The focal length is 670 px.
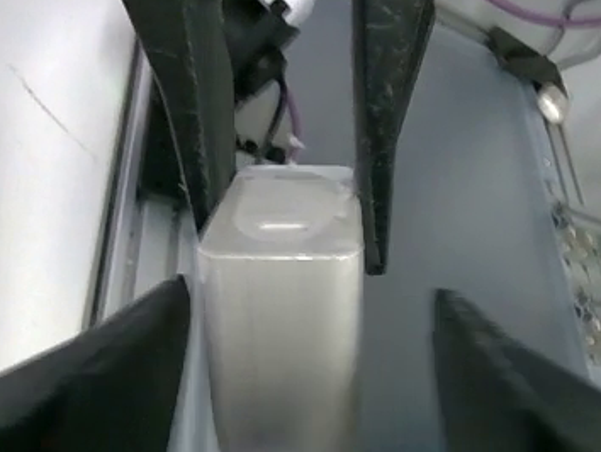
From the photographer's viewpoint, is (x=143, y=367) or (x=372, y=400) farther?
(x=372, y=400)

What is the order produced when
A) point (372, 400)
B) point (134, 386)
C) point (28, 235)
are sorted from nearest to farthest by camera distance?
point (134, 386) < point (28, 235) < point (372, 400)

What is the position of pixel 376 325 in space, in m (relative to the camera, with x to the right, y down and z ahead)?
(0.066, 0.086, 0.576)

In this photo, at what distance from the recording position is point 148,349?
11.7 cm

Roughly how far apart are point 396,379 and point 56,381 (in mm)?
495

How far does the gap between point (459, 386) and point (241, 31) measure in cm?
38.2

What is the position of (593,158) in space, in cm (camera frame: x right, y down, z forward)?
(59.1, -13.5, 130.7)

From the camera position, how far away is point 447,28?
888mm

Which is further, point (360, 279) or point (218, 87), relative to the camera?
point (218, 87)

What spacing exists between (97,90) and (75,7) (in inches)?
3.48

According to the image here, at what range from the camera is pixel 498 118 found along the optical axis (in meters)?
0.843

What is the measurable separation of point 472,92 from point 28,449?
0.830 metres

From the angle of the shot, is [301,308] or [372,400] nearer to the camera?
[301,308]

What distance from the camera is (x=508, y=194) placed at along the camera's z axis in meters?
0.773

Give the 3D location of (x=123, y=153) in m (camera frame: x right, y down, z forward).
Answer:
(-0.139, -0.057, 0.531)

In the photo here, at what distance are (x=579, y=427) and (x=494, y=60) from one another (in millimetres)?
913

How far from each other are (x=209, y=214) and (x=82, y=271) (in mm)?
361

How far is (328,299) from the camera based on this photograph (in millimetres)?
113

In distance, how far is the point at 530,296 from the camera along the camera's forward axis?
2.311 feet

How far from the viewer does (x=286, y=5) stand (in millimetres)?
445

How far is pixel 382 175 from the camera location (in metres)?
0.136

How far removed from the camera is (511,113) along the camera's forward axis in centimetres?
86.8

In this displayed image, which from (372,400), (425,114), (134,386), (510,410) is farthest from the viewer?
(425,114)
